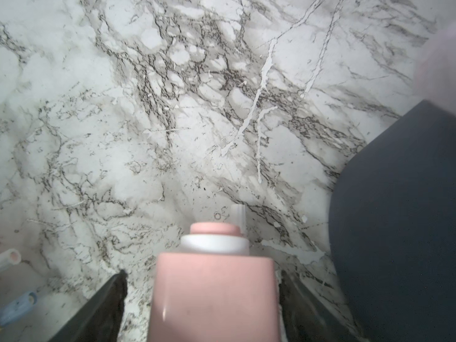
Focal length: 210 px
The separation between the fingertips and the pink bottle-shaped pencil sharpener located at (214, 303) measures 1.9 centimeters.
